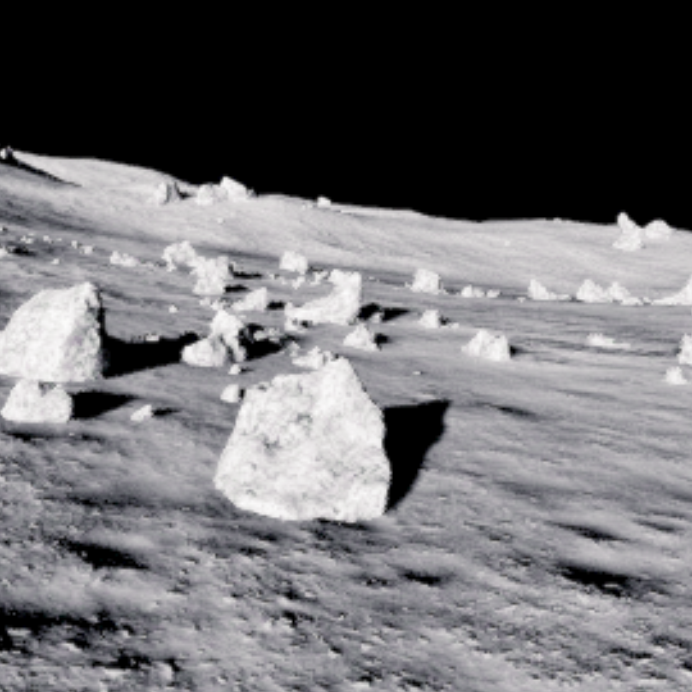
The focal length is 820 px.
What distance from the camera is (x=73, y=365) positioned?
1199 cm

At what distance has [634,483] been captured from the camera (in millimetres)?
9375

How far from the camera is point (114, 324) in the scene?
17825 mm

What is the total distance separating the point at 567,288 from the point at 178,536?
68121 millimetres

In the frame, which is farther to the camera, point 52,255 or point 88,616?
point 52,255

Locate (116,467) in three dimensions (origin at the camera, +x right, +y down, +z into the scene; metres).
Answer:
(-2.14, 1.07, 8.39)

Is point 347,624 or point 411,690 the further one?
point 347,624

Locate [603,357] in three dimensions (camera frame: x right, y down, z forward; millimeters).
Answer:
(5905, 179, 18550)

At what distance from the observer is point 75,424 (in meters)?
9.80

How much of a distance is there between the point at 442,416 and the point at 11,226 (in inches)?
1682

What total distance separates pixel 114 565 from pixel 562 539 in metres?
3.71

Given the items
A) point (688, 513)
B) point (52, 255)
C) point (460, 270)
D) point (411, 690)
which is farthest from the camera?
point (460, 270)

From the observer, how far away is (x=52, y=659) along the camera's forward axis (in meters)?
4.98

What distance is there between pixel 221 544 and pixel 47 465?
241cm

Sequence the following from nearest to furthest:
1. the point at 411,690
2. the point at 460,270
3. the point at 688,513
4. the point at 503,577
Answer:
the point at 411,690 < the point at 503,577 < the point at 688,513 < the point at 460,270

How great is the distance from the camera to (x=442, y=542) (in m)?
7.20

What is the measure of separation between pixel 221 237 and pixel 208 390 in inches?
2501

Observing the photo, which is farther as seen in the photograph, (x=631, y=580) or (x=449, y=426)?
(x=449, y=426)

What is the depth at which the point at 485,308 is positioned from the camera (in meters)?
28.8

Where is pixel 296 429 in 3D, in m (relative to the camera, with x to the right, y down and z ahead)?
(-0.44, 0.73, 8.28)

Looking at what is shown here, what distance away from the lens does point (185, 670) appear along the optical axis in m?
4.98

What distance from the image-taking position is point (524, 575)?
6.65 m

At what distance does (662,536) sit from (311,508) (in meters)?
3.21
